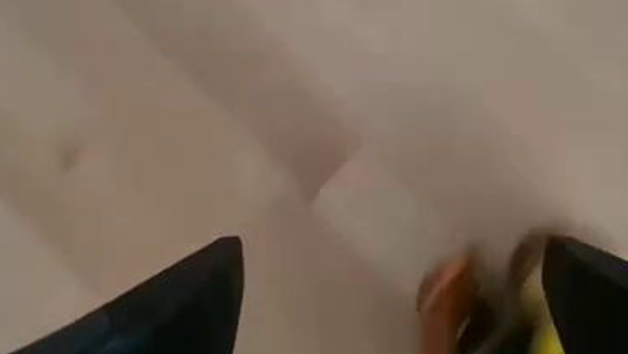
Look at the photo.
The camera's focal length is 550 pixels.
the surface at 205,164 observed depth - 315 millimetres
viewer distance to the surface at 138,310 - 74 millimetres
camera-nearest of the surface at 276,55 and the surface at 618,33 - The surface at 618,33
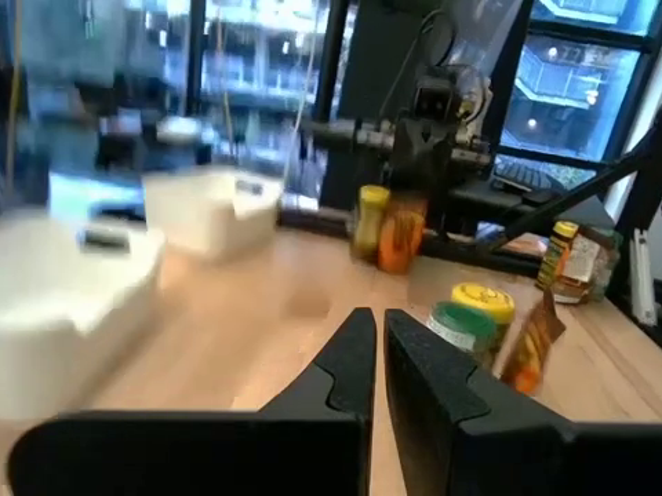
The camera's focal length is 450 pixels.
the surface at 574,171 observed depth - 3380 millimetres
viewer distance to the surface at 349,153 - 599 millimetres
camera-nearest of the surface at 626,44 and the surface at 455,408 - The surface at 455,408
